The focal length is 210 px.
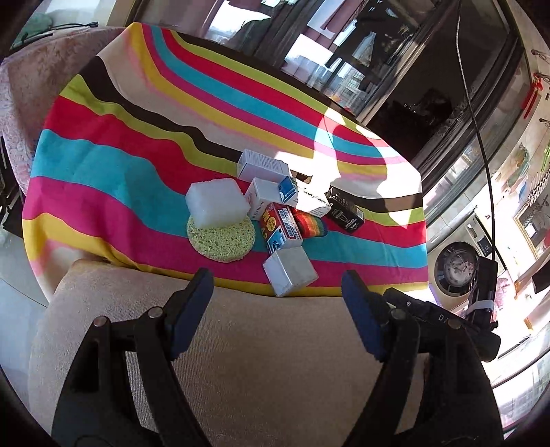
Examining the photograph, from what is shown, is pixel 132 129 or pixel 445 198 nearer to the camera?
pixel 132 129

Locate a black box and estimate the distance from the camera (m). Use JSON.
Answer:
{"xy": [345, 209], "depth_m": 0.352}

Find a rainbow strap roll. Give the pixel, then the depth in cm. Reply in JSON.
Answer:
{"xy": [311, 223], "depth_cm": 27.7}

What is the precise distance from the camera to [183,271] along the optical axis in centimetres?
18.1

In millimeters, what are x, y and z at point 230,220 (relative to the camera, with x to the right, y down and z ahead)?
(-51, 7, 220)

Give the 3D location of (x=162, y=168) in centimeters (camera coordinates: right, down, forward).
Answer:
(-13.6, -5.3, 21.7)

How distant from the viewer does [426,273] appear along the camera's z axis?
0.45 meters

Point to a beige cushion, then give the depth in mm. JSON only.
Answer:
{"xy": [241, 344], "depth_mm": 155}

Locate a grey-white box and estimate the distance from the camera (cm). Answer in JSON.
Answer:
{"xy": [290, 271], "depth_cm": 20.6}

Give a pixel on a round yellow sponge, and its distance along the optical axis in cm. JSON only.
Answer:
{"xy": [219, 237], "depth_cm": 21.1}

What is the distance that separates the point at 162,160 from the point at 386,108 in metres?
3.04

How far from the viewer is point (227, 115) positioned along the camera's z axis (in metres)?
0.43

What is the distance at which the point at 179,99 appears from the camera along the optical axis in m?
0.34

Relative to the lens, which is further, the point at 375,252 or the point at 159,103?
the point at 375,252

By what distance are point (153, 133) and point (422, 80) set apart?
3137 millimetres

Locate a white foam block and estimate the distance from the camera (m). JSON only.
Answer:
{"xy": [217, 203], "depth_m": 0.204}

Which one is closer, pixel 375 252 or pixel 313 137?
pixel 375 252

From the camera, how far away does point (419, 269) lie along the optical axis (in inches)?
17.51

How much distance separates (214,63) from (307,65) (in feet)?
1.43

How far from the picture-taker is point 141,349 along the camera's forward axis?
4.9cm

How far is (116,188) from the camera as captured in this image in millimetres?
149

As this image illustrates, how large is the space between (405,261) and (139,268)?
1.692 ft

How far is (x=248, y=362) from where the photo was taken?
0.459ft
